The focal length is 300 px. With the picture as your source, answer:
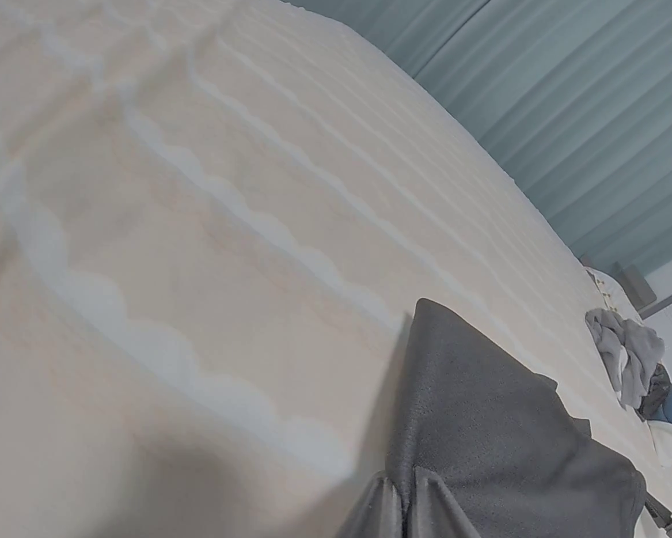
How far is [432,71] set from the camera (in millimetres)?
1223

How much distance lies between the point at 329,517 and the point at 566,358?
341 millimetres

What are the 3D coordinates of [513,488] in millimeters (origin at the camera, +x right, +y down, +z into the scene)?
(84, 108, 104)

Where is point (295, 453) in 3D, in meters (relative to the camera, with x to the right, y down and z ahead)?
(-0.016, 0.059, 0.087)

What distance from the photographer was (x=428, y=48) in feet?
3.853

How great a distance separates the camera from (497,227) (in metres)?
0.395

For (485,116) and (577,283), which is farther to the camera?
(485,116)

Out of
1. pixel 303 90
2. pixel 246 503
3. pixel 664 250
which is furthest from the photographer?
pixel 664 250

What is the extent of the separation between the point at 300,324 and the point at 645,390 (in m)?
0.622

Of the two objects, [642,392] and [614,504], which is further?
[642,392]

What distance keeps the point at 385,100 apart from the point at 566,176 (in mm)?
1274

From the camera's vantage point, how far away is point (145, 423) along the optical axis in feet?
0.234

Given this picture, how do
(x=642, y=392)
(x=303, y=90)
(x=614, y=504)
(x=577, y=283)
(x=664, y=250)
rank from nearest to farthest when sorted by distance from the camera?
(x=614, y=504) → (x=303, y=90) → (x=642, y=392) → (x=577, y=283) → (x=664, y=250)

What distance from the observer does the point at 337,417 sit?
4.02 inches

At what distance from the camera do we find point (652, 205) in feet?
3.295

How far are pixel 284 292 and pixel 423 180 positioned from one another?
0.800ft

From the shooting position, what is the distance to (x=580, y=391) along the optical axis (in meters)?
0.249

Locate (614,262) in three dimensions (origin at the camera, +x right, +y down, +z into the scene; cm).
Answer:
(158.5, -10.8, 126.7)

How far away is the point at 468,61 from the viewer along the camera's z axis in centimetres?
114.0

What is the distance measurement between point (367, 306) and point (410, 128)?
1.251 feet

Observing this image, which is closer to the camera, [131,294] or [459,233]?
[131,294]

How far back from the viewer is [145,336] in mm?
87

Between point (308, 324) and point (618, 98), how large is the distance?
1.677 metres
